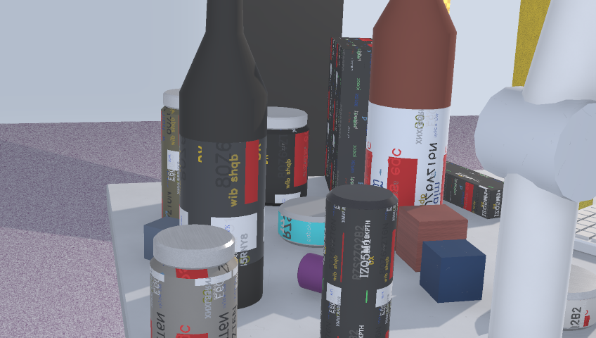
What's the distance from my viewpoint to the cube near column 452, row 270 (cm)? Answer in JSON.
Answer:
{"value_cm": 71.4}
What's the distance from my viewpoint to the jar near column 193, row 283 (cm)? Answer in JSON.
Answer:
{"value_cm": 55.6}
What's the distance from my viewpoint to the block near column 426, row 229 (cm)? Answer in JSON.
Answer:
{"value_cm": 78.1}
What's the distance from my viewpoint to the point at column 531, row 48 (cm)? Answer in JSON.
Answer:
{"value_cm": 530.4}
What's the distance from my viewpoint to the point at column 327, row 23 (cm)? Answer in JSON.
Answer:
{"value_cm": 264.9}
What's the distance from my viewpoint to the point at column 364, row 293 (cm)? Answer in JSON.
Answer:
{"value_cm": 57.1}
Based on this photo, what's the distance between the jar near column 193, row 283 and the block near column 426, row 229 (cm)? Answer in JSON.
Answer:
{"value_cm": 30.3}
